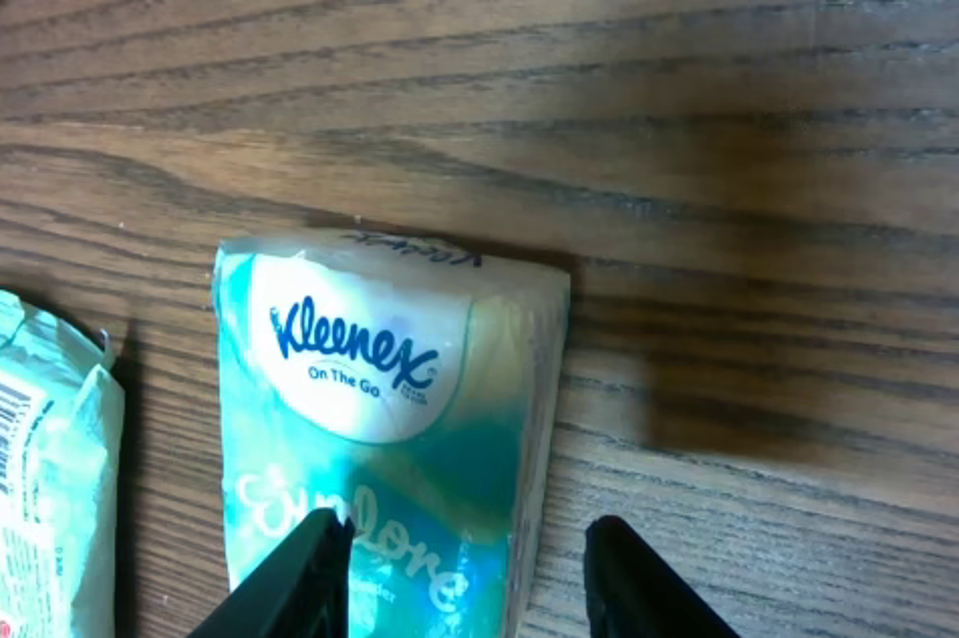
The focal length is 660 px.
1. Determine the lateral and vertical displacement of the end effector required to align it with the Kleenex pack at pixel [393, 333] in the tool frame.
Move 1.2 centimetres to the left and 3.2 centimetres up to align with the Kleenex pack at pixel [393, 333].
2. Along the approach vector, what's the offset from the TCP to the Kleenex pack at pixel [393, 333]?
It's 0.6 centimetres.
